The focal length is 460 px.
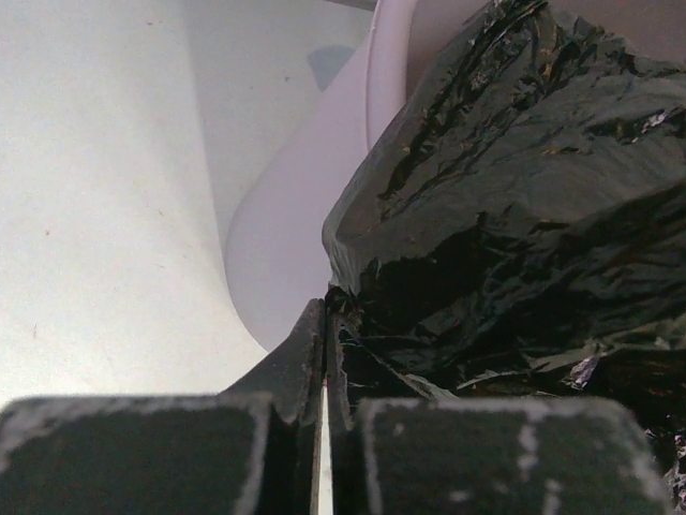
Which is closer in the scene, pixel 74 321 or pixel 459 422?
pixel 459 422

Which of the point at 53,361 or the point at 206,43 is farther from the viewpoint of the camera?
the point at 206,43

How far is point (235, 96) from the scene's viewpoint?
38.6 cm

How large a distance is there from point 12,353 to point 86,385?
0.049 metres

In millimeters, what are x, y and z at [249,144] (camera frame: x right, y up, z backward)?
(-79, 95, -387)

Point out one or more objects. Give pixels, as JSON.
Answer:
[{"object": "trash bag", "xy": [572, 193]}, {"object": "trash bin", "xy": [288, 247]}]

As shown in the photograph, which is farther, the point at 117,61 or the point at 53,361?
the point at 117,61

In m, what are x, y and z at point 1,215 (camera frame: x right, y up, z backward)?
(-0.225, 0.028, -0.296)

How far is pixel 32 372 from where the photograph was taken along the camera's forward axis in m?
0.293

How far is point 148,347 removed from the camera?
0.329 meters

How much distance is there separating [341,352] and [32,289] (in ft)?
0.936

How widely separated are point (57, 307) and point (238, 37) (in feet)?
0.862

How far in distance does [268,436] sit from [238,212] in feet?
1.101

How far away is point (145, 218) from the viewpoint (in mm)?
339

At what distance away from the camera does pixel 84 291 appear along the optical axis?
31.3 centimetres

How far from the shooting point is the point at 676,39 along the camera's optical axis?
229 mm

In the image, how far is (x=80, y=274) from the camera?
0.314m

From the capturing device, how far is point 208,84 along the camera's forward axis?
1.236 feet
